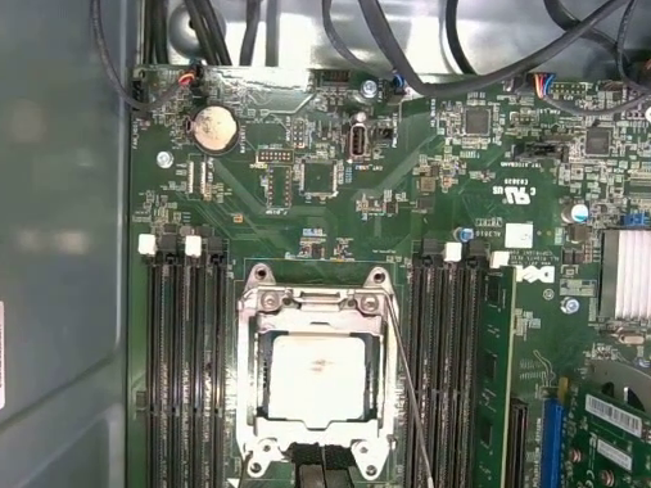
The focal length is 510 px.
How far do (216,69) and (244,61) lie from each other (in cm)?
1.9

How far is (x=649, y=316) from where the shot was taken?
24.7 cm

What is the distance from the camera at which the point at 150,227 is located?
239mm

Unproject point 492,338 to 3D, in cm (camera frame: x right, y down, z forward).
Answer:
(7.5, 4.3, 23.2)

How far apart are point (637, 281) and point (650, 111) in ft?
0.272

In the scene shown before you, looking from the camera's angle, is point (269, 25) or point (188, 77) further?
point (269, 25)

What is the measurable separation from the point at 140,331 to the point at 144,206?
0.198 ft

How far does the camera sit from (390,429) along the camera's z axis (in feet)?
0.806

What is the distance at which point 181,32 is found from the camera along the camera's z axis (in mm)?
255

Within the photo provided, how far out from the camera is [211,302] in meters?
0.239

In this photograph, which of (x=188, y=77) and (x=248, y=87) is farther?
(x=248, y=87)

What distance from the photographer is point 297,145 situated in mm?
244

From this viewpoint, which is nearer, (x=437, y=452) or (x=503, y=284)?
(x=503, y=284)

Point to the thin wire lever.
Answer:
(414, 406)

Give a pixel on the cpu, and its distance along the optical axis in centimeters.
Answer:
[320,382], 23.6 centimeters

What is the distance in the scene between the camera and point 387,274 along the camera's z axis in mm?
245

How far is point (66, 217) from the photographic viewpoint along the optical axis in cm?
17.5

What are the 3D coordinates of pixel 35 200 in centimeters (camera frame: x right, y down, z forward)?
(-9.0, -1.3, 15.3)

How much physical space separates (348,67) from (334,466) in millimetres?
191
